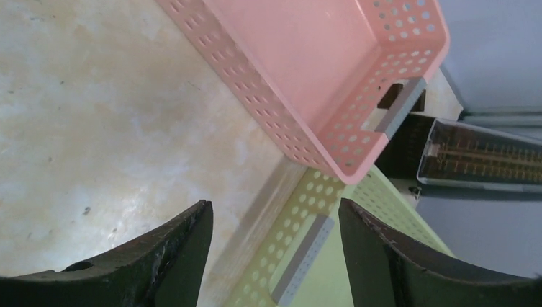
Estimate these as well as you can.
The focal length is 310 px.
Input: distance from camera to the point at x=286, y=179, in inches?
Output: Approximately 13.1 in.
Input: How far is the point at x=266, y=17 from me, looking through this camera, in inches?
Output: Approximately 11.9 in.
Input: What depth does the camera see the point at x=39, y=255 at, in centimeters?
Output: Approximately 22.4 cm.
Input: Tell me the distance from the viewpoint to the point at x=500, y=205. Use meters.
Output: Approximately 0.447 m.
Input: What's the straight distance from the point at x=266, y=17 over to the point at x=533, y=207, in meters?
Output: Approximately 0.440 m.
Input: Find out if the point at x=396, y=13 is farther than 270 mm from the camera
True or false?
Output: True.
